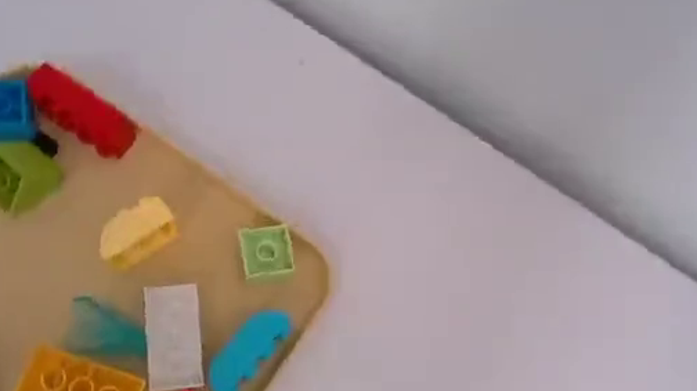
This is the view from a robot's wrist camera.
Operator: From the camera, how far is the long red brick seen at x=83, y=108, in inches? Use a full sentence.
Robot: The distance between the lens and the long red brick seen at x=83, y=108 is 13 inches.
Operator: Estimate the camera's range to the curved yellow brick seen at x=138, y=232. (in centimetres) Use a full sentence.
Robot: From the viewpoint of this photo, the curved yellow brick seen at x=138, y=232 is 32 centimetres away.
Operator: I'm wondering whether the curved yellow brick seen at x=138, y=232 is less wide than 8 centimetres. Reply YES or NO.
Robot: YES.
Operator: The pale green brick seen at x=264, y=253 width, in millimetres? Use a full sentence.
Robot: The breadth of the pale green brick seen at x=264, y=253 is about 33 millimetres.
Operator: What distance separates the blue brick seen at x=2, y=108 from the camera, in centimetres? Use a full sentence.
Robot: The z-distance from the camera to the blue brick seen at x=2, y=108 is 33 centimetres.
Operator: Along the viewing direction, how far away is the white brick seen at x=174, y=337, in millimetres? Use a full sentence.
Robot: The z-distance from the camera to the white brick seen at x=174, y=337 is 330 millimetres.
